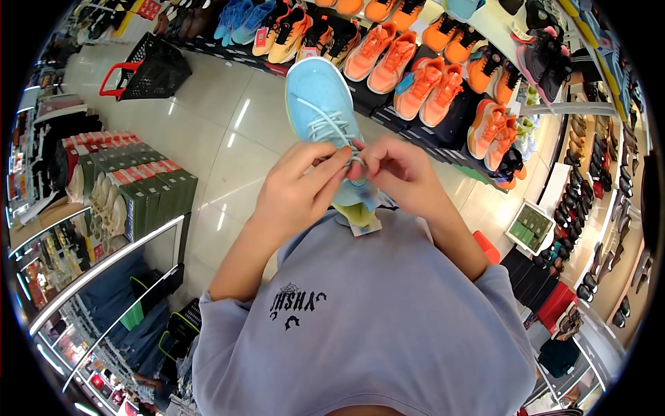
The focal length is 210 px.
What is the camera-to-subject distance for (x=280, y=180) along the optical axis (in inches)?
7.97

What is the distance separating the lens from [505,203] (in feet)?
5.051

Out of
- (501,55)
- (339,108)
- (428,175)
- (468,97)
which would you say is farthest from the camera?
(468,97)

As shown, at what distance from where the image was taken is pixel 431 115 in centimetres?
67.9

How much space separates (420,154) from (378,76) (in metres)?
0.614

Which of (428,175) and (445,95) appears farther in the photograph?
(445,95)

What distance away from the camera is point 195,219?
1538 mm

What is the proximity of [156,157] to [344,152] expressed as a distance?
189.4 centimetres

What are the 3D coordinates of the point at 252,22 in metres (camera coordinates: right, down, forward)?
(-0.358, -0.798, 0.630)

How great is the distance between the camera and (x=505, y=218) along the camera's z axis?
152.8 cm

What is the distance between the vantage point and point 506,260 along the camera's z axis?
1500 mm

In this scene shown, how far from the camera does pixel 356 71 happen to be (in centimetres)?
65.1

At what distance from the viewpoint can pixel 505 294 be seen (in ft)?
0.677

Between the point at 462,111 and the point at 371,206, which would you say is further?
the point at 462,111

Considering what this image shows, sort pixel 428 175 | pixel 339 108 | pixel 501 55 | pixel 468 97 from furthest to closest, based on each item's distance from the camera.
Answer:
pixel 468 97
pixel 501 55
pixel 339 108
pixel 428 175

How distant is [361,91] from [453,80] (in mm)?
374

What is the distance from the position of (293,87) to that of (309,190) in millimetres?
154

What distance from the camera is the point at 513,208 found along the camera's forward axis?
1489mm

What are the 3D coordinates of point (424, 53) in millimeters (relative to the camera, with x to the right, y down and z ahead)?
(380, -637, 674)

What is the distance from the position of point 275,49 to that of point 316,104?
75.1cm

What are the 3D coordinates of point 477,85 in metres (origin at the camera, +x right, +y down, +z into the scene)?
(0.618, -0.511, 0.653)

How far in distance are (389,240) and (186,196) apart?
164.6 cm
